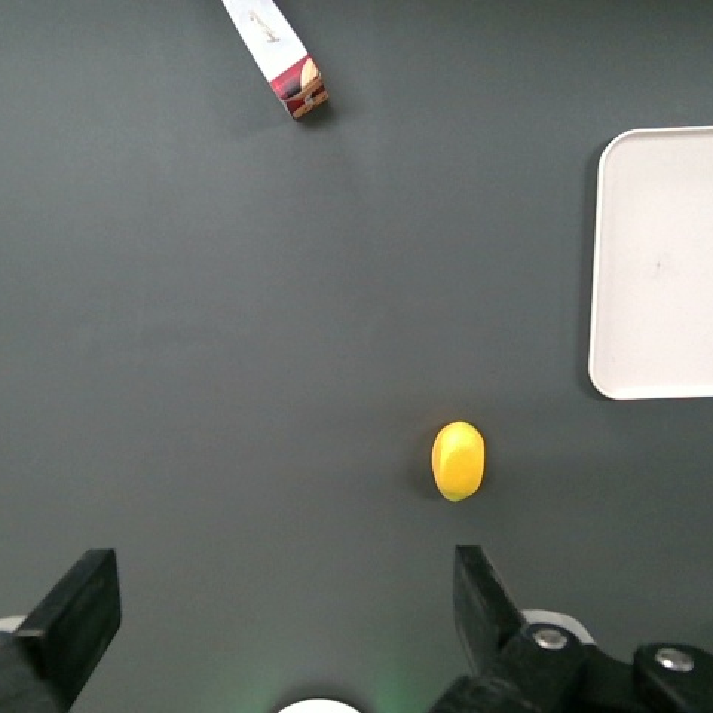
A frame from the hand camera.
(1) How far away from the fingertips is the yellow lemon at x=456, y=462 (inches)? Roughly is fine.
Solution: 17 inches
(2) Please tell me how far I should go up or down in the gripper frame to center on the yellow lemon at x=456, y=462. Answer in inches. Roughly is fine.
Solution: down 4 inches
